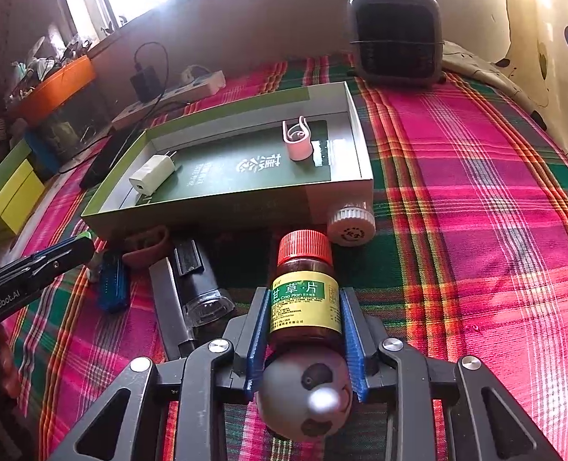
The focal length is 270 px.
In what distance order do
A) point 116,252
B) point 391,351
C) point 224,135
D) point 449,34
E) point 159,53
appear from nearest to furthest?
point 391,351 → point 116,252 → point 224,135 → point 449,34 → point 159,53

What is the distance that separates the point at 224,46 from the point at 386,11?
34.5 centimetres

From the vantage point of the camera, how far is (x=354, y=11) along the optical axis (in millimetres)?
230

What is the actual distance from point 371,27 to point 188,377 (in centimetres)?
35.7

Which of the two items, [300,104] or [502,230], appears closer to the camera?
[502,230]

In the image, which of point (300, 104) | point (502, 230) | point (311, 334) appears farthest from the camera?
point (300, 104)

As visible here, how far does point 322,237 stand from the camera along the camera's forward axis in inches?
5.05

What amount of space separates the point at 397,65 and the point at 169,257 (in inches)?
12.69

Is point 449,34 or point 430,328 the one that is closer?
point 430,328

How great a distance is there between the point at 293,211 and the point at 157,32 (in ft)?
1.853

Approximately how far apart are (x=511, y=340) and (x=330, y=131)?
21.9 centimetres

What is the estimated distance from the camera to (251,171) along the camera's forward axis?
22.0 centimetres

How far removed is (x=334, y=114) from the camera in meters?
0.248

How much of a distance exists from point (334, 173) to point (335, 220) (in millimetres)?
70

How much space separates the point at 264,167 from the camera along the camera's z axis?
219mm

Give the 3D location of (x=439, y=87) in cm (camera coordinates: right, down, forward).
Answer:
(20.5, -19.2, 27.0)

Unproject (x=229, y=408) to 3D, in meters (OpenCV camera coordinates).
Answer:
(-0.029, 0.090, 0.109)

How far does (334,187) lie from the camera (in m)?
0.141

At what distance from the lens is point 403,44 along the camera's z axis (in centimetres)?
23.4

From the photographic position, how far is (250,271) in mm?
158

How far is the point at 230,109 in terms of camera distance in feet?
0.842

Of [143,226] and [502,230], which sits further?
[143,226]

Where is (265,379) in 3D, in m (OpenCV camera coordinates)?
(-0.008, 0.056, 0.088)
